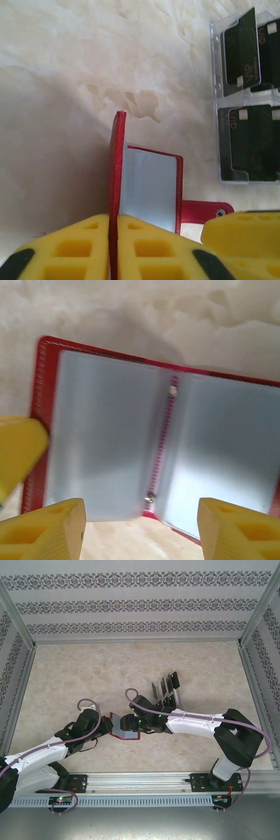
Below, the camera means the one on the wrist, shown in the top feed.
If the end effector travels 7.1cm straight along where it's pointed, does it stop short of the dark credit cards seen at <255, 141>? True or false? true
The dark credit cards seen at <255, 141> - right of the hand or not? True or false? true
